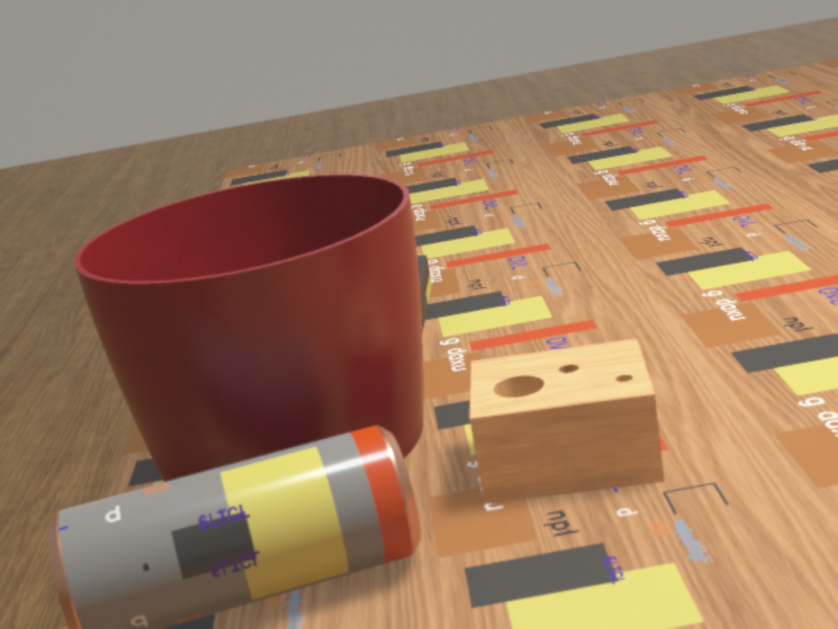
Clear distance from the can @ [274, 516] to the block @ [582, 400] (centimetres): 3
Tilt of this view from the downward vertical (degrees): 70
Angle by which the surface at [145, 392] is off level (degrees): 83
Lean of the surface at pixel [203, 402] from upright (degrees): 7
